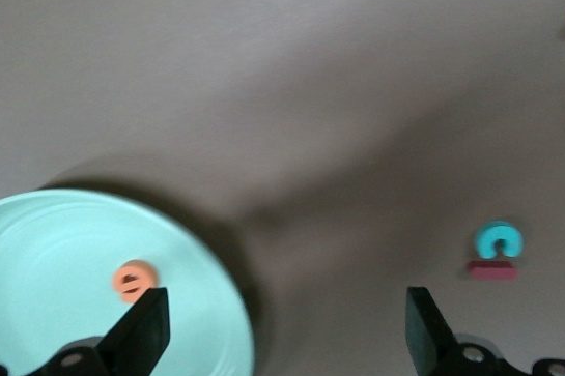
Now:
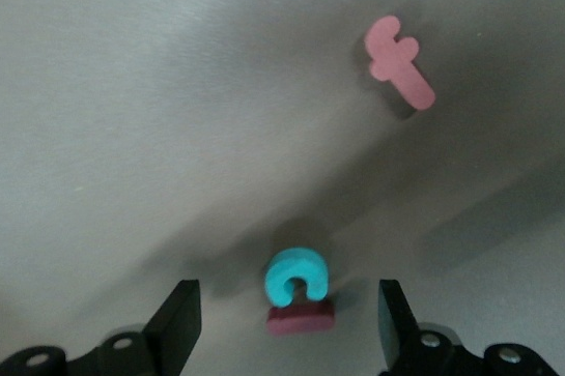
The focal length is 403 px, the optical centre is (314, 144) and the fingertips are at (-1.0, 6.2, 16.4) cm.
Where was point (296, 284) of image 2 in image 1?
[497, 245]
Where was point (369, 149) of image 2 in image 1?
[563, 161]
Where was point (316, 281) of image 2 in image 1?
[513, 244]
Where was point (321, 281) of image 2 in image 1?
[517, 244]
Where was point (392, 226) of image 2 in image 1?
out of view
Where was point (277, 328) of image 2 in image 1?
[478, 274]
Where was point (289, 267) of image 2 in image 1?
[496, 233]
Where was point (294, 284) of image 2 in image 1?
[496, 244]
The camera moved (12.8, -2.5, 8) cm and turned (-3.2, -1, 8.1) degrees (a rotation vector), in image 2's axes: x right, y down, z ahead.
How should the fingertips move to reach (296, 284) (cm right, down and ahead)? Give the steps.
Same point in image 1: (497, 245)
Lens distortion: small
Without the rotation = (497, 245) rotated by (3.2, 1, -8.1) degrees = (514, 195)
Disparity in x = 514 - 296 = 218 px
Pixels from centre = 514 - 314 = 200 px
Depth = (focal length × move right - pixels from centre × move ahead) / disparity = (403 × 12.8 - 200 × 8) / 218 = (5158.4 - 1600) / 218 = 3558.4 / 218 = 16.3 cm
Right of the camera = (x - centre x) × depth / focal length = (296 - 314) × 16.3 / 403 = -0.7 cm
Down from the camera = (y - centre y) × depth / focal length = (284 - 144) × 16.3 / 403 = 5.7 cm
Offset = (right, down, depth) - fingertips = (-0.7, 5.7, 16.3) - (-1.0, 6.2, 16.4) = (0.3, -0.5, -0.1) cm
Would closing now pinch that exact spot? yes
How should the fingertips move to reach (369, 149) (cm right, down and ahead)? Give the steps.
Same point in image 1: (563, 161)
Lens distortion: small
Without the rotation = (563, 161) rotated by (3.2, 1, -8.1) degrees = (572, 102)
Disparity in x = 572 - 369 = 203 px
Pixels from centre = 572 - 314 = 258 px
Depth = (focal length × move right - pixels from centre × move ahead) / disparity = (403 × 12.8 - 258 × 8) / 203 = (5158.4 - 2064) / 203 = 3094.4 / 203 = 15.2 cm
Right of the camera = (x - centre x) × depth / focal length = (369 - 314) × 15.2 / 403 = 2.1 cm
Down from the camera = (y - centre y) × depth / focal length = (149 - 144) × 15.2 / 403 = 0.2 cm
Offset = (right, down, depth) - fingertips = (2.1, 0.2, 15.2) - (-1.0, 6.2, 16.4) = (3.1, -6.0, -1.2) cm
Would closing now pinch that exact spot? no
